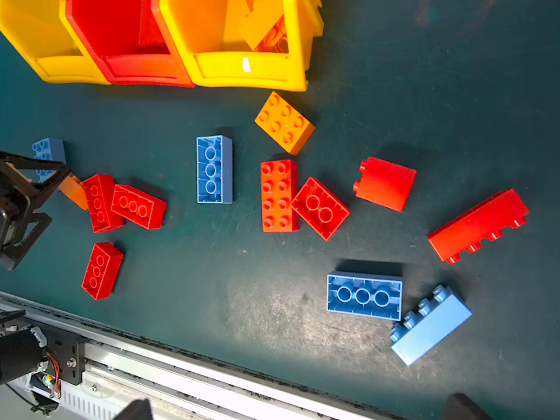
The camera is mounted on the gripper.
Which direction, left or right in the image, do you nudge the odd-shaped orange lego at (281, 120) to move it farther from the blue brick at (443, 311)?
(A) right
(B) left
(B) left
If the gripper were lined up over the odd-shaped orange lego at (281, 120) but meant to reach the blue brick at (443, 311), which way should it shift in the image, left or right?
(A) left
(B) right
(B) right
